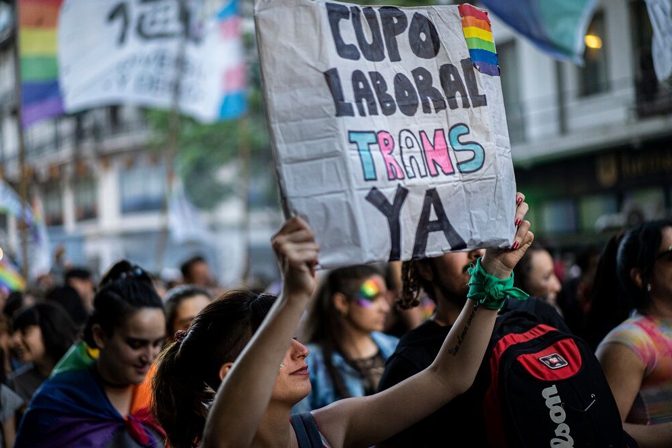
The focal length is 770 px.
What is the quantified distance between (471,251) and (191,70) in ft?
30.9

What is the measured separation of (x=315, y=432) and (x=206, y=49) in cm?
1054

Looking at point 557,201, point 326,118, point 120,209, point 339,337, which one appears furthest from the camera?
point 120,209

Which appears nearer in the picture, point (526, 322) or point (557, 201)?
point (526, 322)

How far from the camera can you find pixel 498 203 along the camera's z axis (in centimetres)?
229

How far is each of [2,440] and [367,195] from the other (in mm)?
3013

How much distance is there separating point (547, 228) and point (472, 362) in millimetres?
16070

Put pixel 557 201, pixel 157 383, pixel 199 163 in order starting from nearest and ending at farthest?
1. pixel 157 383
2. pixel 557 201
3. pixel 199 163

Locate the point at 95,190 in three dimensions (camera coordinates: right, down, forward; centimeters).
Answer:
(-1269, -178, 4065)

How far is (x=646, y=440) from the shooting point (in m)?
2.85

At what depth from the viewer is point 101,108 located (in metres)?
40.2

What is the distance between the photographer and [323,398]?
4.23 metres

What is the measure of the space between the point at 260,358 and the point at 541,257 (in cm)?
325

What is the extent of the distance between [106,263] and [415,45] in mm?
39670

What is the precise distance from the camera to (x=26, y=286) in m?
10.4

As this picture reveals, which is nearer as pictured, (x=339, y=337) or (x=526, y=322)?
(x=526, y=322)

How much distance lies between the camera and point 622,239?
3422 mm

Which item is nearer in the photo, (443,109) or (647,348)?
(443,109)

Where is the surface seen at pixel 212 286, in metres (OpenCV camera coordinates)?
(-1.85, 0.93, 11.55)

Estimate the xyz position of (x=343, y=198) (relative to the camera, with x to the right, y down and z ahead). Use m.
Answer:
(0.02, -0.06, 2.00)

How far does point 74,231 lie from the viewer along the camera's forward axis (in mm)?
40963

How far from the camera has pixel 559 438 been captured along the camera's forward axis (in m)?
2.41

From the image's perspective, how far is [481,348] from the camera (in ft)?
8.11
